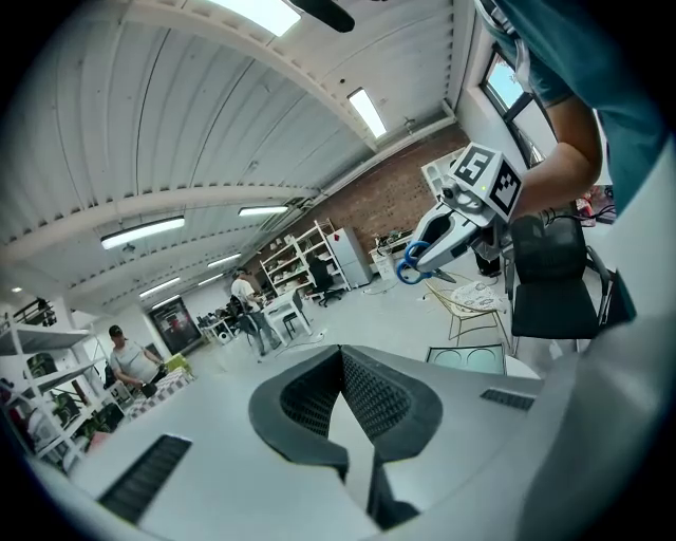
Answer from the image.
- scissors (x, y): 412,261
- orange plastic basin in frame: 0
